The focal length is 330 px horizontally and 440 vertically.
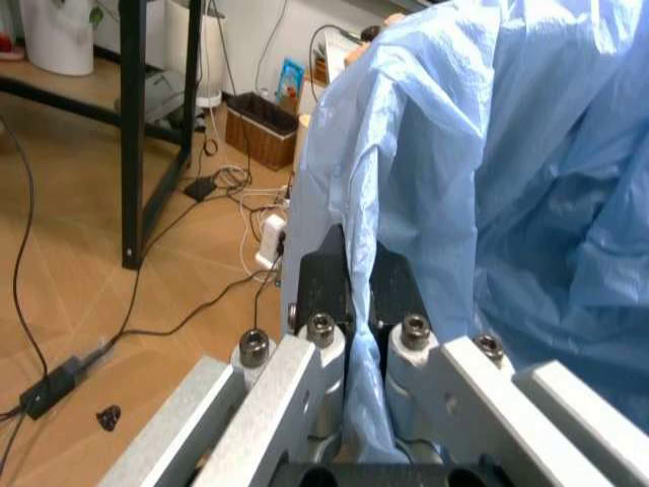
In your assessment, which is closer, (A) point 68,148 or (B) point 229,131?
(A) point 68,148

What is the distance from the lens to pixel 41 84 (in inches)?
73.18

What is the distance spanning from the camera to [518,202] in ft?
0.531

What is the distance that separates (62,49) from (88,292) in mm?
1600

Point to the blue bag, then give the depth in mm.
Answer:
(507, 184), 159 mm

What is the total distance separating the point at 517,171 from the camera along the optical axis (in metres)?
0.154

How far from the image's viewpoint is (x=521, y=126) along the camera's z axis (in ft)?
0.479

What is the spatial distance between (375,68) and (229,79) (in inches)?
106.37

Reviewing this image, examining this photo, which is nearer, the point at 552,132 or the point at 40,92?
the point at 552,132

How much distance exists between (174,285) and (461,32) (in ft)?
4.000

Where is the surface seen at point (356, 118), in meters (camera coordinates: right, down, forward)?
(0.011, -0.032, 0.109)

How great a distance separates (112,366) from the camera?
0.908 m

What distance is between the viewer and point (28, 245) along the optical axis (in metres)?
1.093

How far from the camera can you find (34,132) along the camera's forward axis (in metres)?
1.526

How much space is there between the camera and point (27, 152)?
1405mm

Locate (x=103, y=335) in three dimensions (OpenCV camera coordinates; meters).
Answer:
(-0.646, 0.197, 0.962)

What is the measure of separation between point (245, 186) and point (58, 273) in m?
0.925

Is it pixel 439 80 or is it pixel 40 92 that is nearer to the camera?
pixel 439 80
